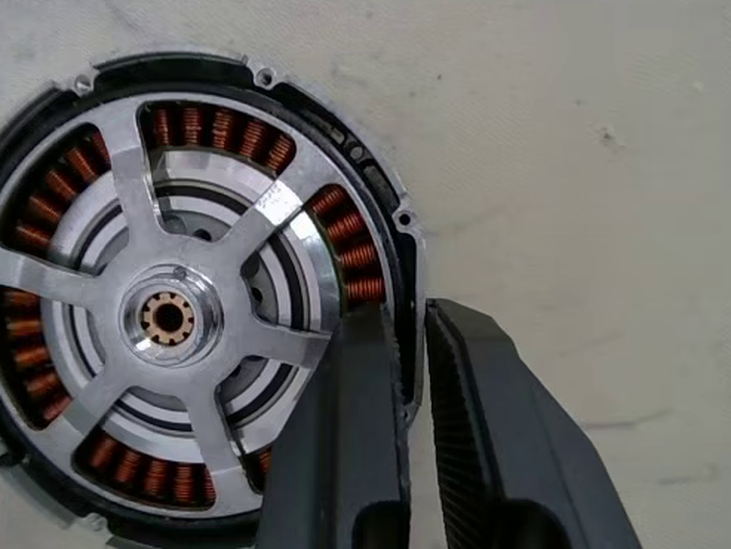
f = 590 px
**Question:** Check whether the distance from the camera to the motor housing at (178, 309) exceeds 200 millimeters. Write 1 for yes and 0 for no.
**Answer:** 0

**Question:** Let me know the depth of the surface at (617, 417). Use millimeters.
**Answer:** 118 millimeters.

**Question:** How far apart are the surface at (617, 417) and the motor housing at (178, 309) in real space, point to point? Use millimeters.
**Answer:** 88 millimeters.

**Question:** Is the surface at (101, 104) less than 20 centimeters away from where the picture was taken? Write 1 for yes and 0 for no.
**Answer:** 1

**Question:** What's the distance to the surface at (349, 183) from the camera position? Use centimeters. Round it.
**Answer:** 10 centimeters.

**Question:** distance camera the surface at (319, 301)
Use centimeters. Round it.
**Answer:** 10 centimeters.

